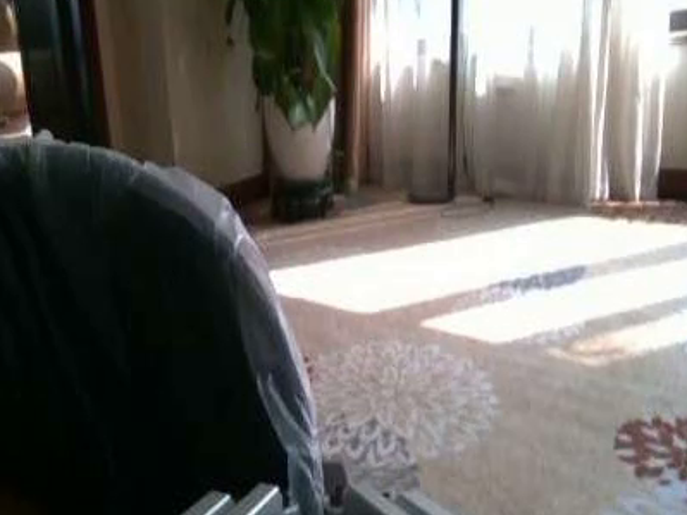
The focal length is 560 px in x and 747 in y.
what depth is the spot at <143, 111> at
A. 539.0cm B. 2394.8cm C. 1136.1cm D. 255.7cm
D
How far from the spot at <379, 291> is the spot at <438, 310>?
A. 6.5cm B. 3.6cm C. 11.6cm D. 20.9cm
D
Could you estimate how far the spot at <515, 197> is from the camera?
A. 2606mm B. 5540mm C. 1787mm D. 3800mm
A
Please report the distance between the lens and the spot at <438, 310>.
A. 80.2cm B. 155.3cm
B
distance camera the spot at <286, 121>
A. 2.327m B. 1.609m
A
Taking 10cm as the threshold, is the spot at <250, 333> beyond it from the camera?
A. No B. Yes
B
